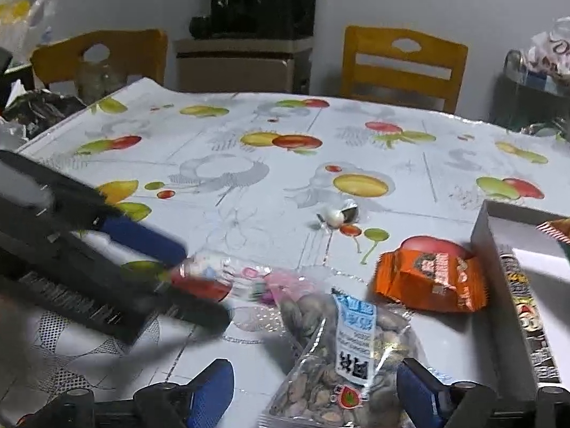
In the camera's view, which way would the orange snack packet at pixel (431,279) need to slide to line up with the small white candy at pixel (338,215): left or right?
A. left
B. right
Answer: A.
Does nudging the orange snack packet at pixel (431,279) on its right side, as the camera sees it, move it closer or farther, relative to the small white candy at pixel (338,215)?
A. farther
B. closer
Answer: B.
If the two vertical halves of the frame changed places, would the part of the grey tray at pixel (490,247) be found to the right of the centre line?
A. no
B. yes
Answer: A.
